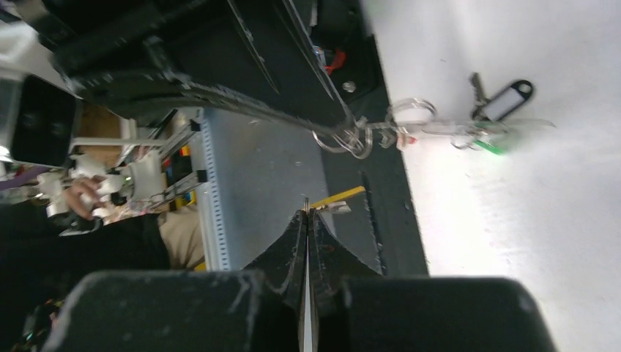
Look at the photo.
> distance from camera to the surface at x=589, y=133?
238 mm
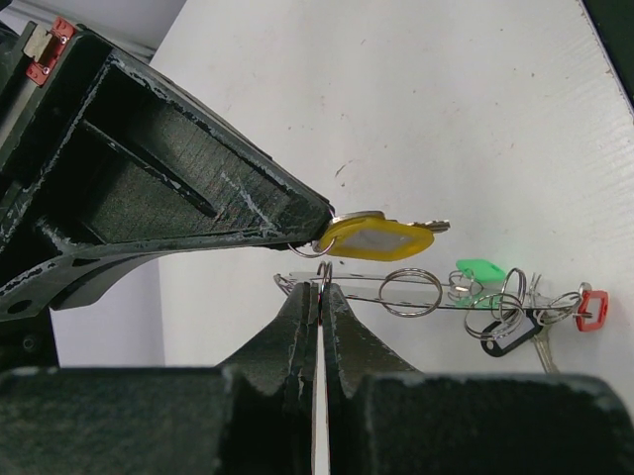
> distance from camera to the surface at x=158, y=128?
151 mm
